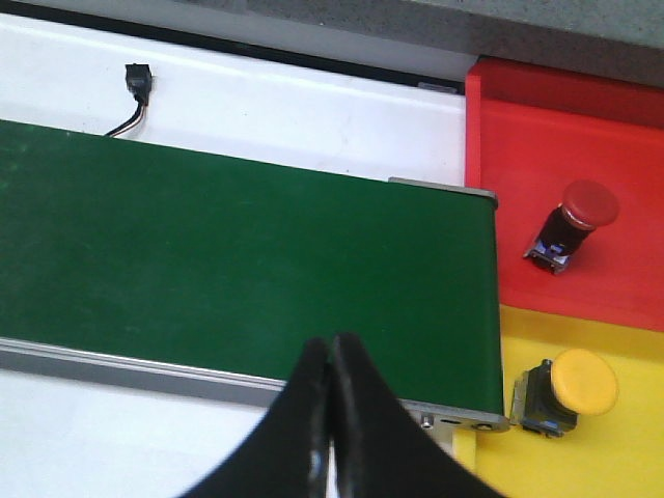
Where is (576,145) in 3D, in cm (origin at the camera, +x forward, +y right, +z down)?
(48.8, 23.5, -8.6)

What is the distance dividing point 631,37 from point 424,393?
0.35 m

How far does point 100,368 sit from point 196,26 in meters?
0.35

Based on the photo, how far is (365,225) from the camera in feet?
1.11

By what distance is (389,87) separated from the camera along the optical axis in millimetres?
504

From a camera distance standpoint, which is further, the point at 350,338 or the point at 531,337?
the point at 531,337

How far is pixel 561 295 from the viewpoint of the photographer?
40.5cm

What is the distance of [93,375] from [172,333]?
0.215 ft

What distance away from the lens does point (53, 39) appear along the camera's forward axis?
0.49 meters

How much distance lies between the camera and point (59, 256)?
12.10 inches

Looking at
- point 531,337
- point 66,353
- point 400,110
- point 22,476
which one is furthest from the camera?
point 400,110

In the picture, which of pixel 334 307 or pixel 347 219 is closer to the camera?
pixel 334 307

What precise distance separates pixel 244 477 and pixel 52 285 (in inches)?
10.92

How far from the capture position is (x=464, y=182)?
1.370 ft

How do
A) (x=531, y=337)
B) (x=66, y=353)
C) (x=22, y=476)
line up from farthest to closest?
(x=531, y=337)
(x=22, y=476)
(x=66, y=353)

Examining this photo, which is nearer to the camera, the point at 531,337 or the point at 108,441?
the point at 108,441

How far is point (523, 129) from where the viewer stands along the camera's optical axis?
0.49 meters

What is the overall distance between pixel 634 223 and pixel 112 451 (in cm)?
44.4

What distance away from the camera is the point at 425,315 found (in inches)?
12.25

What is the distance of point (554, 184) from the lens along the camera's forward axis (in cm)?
46.3

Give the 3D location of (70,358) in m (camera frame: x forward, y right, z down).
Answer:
(0.283, -0.142, 0.067)

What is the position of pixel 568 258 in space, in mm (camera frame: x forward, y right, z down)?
(396, 184, 17)

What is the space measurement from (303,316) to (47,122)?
0.30 metres
